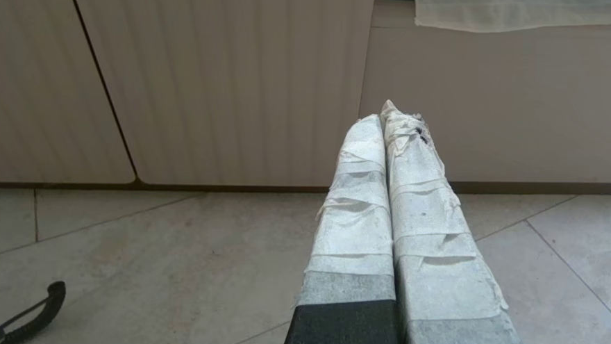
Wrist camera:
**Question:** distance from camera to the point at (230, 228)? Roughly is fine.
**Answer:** 91cm

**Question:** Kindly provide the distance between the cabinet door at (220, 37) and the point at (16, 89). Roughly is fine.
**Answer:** 35cm

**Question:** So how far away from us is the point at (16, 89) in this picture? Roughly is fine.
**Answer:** 75cm

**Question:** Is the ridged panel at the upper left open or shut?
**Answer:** It looks shut.

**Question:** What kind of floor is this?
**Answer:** beige tile floor

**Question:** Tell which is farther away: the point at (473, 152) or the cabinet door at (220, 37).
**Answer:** the point at (473, 152)

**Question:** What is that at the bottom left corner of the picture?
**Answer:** a curved black object

